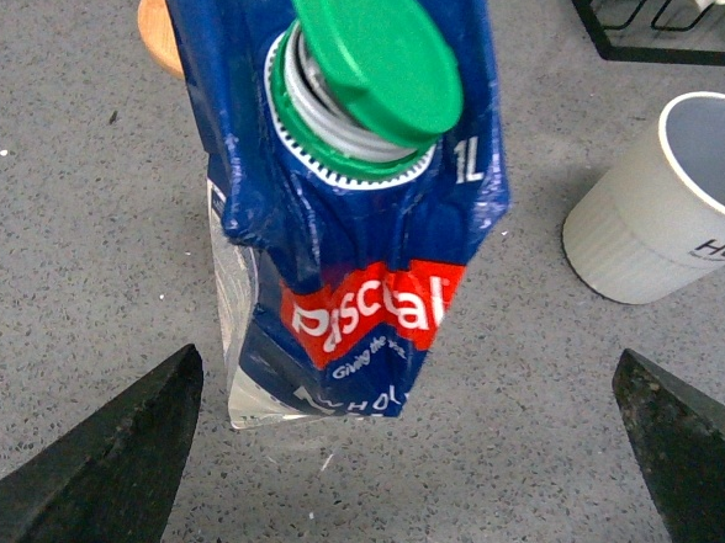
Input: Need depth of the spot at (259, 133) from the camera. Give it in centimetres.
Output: 7.5 cm
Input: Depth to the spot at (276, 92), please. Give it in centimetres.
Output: 7.6 cm
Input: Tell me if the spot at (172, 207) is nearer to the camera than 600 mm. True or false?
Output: true
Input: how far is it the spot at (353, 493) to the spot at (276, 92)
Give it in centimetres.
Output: 19.8 cm
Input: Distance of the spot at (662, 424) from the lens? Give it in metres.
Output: 0.086 m
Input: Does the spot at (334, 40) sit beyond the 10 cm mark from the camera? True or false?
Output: false
